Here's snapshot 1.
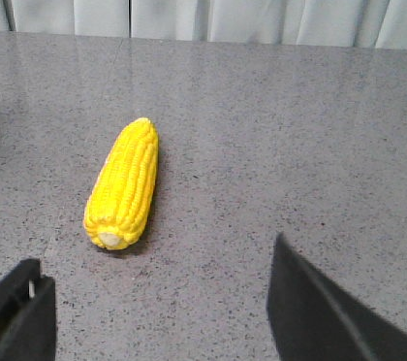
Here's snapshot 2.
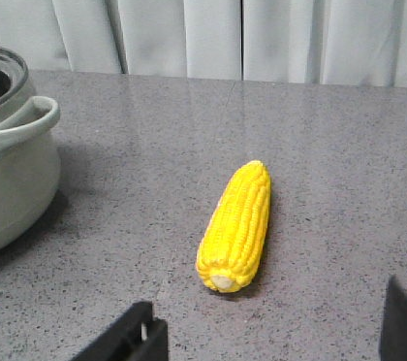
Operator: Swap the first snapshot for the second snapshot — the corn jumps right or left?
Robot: right
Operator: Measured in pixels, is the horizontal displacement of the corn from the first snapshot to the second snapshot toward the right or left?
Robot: right
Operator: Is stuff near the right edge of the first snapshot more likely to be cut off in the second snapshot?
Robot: yes
